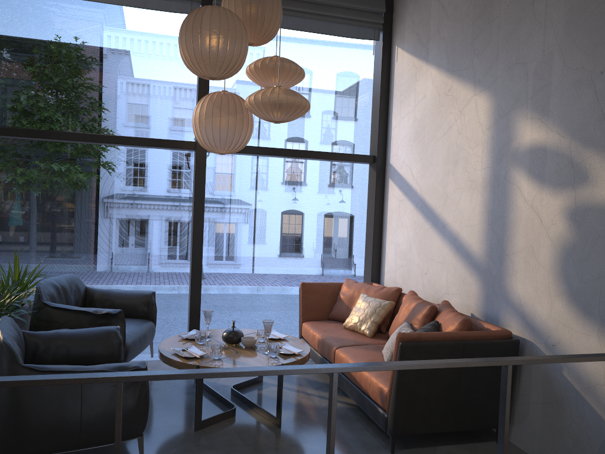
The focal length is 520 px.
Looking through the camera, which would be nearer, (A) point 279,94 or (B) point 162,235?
(A) point 279,94

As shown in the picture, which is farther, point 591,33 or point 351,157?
point 351,157

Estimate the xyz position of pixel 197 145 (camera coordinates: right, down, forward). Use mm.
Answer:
(-972, -753, 4859)

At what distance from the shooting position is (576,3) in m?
2.98

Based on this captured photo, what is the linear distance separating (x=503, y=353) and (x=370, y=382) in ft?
2.78

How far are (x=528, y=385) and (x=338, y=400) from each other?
4.58 ft

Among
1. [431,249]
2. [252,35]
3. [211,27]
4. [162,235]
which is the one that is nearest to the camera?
[211,27]

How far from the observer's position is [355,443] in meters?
3.26

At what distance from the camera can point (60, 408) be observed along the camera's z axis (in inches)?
103

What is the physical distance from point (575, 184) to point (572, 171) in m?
0.08

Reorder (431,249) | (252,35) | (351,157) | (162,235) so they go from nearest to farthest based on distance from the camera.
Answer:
1. (252,35)
2. (431,249)
3. (162,235)
4. (351,157)

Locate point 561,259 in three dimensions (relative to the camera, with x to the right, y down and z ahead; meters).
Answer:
(1.49, 0.19, 3.02)

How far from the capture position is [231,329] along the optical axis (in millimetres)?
3848

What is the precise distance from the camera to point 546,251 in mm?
3136

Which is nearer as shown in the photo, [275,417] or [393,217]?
[275,417]

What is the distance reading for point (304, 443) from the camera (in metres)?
3.24

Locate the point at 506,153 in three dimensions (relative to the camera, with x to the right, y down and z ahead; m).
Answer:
(1.37, -0.50, 3.53)

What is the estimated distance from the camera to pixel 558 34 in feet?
10.2

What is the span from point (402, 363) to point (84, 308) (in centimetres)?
261

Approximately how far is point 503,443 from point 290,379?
2.48 m

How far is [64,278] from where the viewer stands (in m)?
4.32

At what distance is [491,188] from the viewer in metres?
3.67

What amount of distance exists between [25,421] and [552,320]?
2894mm
